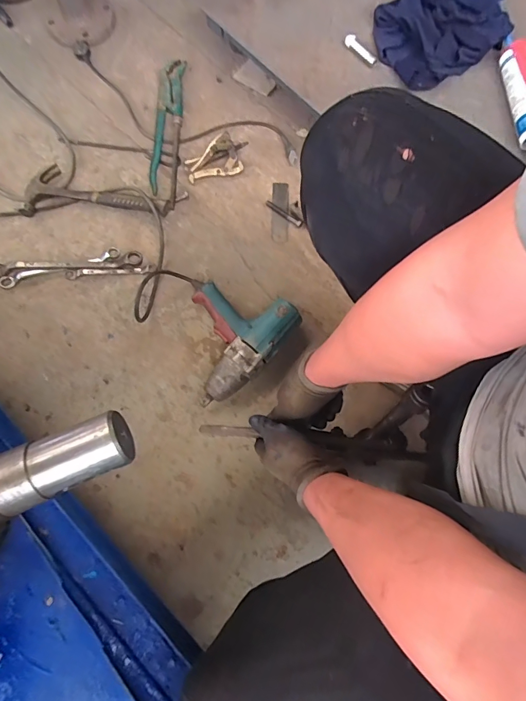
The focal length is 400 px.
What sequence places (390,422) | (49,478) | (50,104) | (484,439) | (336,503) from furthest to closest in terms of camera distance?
1. (50,104)
2. (390,422)
3. (336,503)
4. (484,439)
5. (49,478)

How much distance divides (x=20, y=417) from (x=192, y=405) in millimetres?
338

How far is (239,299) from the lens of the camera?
0.849 meters

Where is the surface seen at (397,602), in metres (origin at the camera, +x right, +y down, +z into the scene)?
(0.104, 0.194, 0.309)

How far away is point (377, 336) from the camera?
363mm

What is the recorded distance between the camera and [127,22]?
1025mm

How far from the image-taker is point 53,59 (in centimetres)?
100.4

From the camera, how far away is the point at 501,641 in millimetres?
250

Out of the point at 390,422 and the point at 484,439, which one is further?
the point at 390,422

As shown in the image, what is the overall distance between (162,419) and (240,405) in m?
0.154

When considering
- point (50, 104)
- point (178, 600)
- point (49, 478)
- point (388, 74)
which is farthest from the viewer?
point (50, 104)

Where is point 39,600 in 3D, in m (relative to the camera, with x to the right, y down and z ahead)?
(-0.275, 0.309, 0.495)

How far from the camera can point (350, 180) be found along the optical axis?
0.378 meters

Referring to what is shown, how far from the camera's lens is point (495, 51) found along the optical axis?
0.851 metres

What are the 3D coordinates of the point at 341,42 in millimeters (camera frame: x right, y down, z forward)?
(171, -670, 874)

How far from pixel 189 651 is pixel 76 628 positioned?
5.52 inches

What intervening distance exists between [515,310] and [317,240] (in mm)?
241

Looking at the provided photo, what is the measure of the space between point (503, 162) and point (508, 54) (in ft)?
2.196

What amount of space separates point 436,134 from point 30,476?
0.438 metres

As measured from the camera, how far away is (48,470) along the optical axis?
0.968 ft

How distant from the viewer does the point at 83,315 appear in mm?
832

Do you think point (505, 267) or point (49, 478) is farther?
point (49, 478)

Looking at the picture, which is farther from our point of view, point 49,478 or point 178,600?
point 178,600
